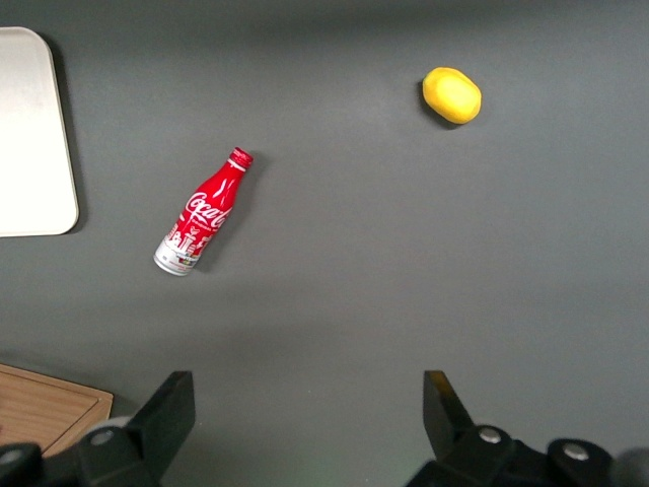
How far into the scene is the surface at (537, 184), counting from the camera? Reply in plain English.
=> Looks like 55.2 centimeters.
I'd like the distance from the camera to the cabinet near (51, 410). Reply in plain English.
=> Maybe 54.4 centimeters.
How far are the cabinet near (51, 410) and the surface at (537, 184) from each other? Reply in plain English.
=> It's about 75.8 centimeters.
